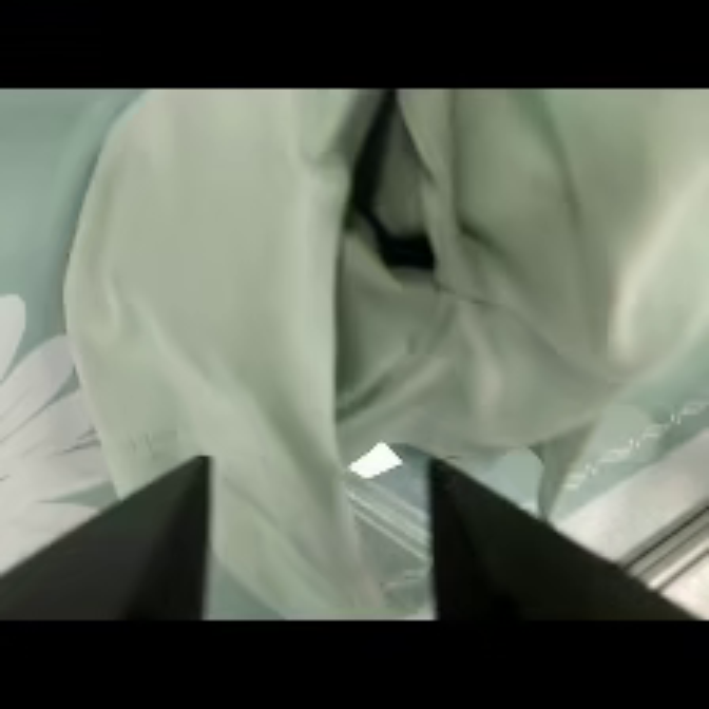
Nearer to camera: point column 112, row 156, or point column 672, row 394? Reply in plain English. Out of point column 112, row 156 and point column 672, row 394, closest to the camera is point column 112, row 156.
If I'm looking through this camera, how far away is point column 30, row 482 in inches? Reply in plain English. The camera sees point column 30, row 482 at a depth of 8.8 inches.
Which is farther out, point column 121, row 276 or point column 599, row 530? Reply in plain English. Between point column 121, row 276 and point column 599, row 530, the one lying at greater depth is point column 599, row 530.
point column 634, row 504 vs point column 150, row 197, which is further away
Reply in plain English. Of the two, point column 634, row 504 and point column 150, row 197, the farther is point column 634, row 504.
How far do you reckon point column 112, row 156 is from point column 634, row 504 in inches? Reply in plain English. Between point column 112, row 156 and point column 634, row 504, the distance is 12.9 inches.
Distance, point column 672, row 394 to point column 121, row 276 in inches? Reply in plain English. A straight line from point column 672, row 394 to point column 121, row 276 would be 12.0 inches long.
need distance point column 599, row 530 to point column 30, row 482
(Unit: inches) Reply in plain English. The direct distance between point column 599, row 530 and point column 30, row 482 works out to 11.5 inches.
